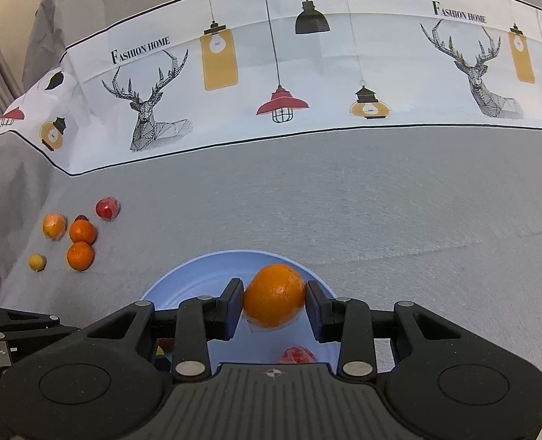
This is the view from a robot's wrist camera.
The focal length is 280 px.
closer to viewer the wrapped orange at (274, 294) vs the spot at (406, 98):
The wrapped orange at (274, 294).
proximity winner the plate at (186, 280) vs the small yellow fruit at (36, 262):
The plate.
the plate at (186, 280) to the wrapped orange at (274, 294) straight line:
15cm.
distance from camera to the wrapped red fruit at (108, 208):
34cm.
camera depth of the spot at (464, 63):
37cm.
